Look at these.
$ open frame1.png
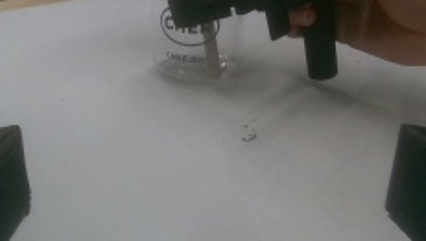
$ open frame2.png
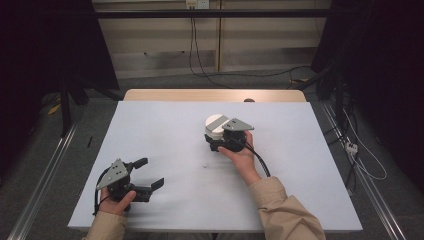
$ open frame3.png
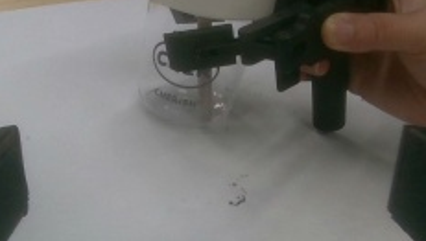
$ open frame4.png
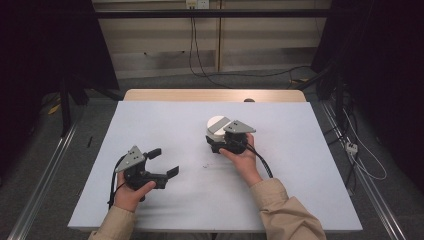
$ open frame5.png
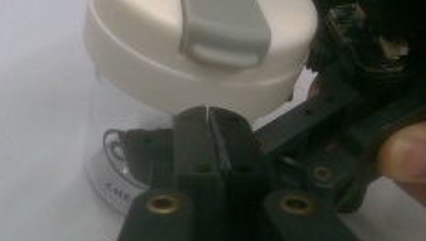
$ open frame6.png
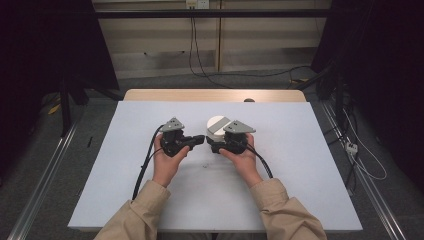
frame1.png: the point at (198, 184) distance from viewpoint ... 8.5 in
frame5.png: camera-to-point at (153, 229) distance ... 2.5 in
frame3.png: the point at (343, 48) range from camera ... 8.7 in
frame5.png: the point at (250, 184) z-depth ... 3.1 in
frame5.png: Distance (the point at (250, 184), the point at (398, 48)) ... 3.7 in
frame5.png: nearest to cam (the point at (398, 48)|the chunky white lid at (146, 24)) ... the chunky white lid at (146, 24)
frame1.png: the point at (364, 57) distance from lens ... 16.5 in
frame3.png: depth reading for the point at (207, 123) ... 11.1 in
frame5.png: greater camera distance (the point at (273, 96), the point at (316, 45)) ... the point at (316, 45)
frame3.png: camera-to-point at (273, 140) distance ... 11.5 in
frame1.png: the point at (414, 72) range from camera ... 15.9 in
